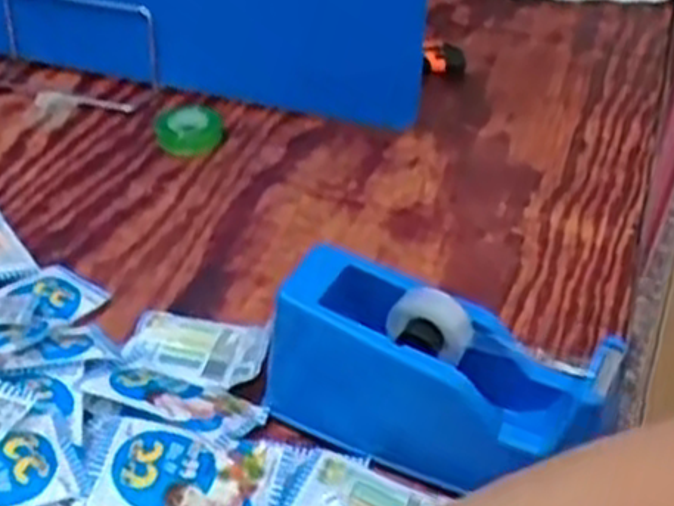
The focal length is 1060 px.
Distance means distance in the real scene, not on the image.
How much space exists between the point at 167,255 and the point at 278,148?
183 millimetres

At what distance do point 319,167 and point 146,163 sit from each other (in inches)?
5.74

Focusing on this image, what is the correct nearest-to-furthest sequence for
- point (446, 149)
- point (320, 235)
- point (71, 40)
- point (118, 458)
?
1. point (118, 458)
2. point (320, 235)
3. point (446, 149)
4. point (71, 40)

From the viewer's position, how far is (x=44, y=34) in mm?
1042

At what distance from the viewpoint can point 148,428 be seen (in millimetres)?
601

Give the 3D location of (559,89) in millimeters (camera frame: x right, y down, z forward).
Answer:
(219, -162, 1032)

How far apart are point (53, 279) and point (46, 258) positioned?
0.047 meters

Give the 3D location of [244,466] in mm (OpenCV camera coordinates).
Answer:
(-52, 119, 592)

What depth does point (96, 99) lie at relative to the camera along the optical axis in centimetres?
99.5

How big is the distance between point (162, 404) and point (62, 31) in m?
0.534

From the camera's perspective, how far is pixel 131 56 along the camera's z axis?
1029mm

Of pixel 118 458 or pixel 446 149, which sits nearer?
pixel 118 458

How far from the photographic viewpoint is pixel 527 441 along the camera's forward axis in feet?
1.869

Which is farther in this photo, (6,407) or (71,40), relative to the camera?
(71,40)

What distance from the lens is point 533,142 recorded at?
960mm

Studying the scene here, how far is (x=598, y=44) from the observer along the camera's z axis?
1.161 meters

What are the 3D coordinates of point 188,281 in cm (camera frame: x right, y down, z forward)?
(-10.8, 2.0, 77.9)

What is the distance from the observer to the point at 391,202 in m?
0.870

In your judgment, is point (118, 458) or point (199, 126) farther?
point (199, 126)

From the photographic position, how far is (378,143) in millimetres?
940

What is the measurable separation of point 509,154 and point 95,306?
39.6 cm

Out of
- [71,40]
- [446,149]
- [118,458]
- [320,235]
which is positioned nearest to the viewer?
[118,458]

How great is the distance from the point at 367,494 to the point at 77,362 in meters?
0.196
